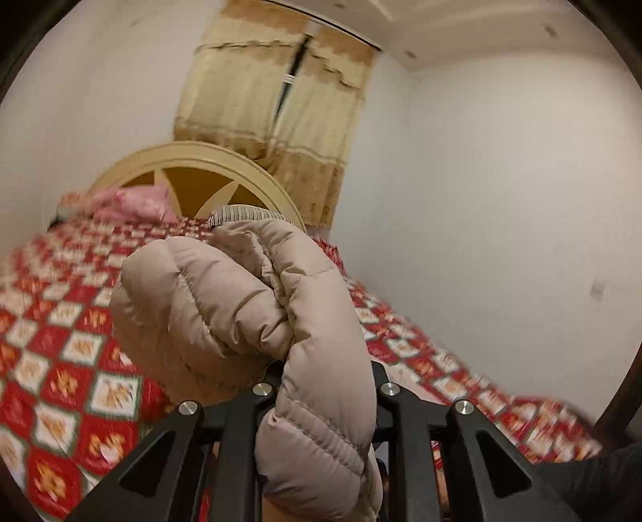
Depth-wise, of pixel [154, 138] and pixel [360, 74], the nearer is pixel [154, 138].
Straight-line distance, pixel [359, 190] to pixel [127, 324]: 6.8 ft.
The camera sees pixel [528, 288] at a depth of 3.1 ft.
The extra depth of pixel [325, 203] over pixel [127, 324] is 5.9 ft.
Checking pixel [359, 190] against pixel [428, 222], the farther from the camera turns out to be pixel [359, 190].
